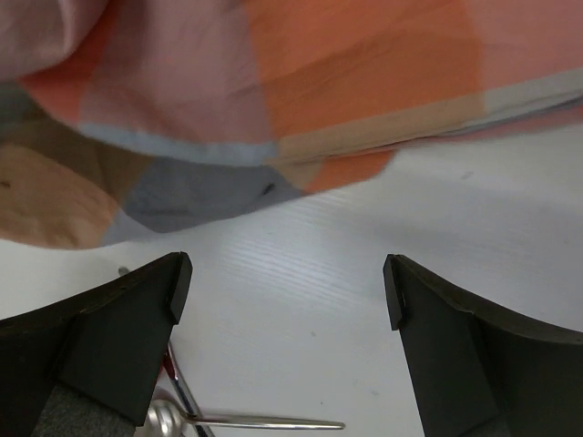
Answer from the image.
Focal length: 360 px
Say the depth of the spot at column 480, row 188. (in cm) 21.3 cm
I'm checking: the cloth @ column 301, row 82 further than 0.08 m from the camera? yes
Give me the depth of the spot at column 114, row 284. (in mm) 107 mm
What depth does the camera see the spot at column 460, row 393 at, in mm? 85 mm
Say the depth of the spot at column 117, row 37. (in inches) 7.4 in
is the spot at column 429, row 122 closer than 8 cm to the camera no
